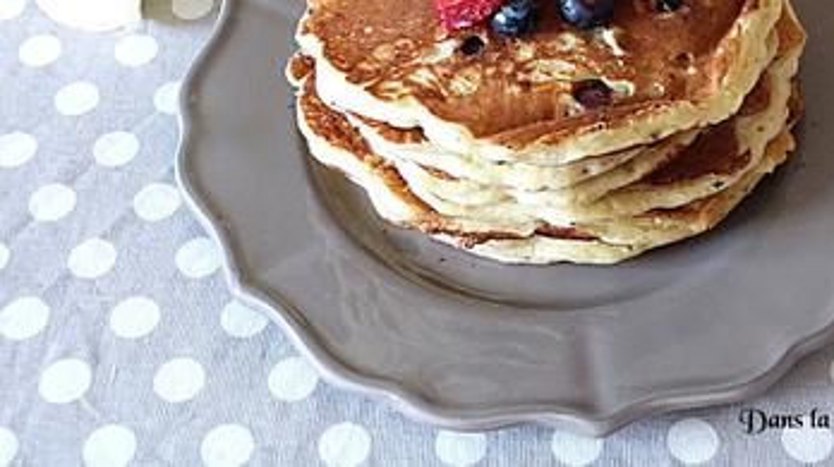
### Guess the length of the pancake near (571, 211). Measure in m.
0.154 meters.

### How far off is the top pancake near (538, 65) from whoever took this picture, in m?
0.682 meters.

